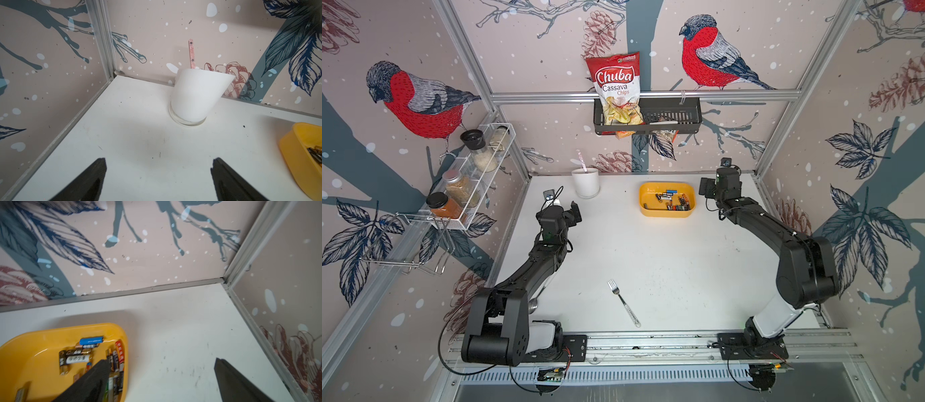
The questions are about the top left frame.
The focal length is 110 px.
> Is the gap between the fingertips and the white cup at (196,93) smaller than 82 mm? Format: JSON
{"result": false}
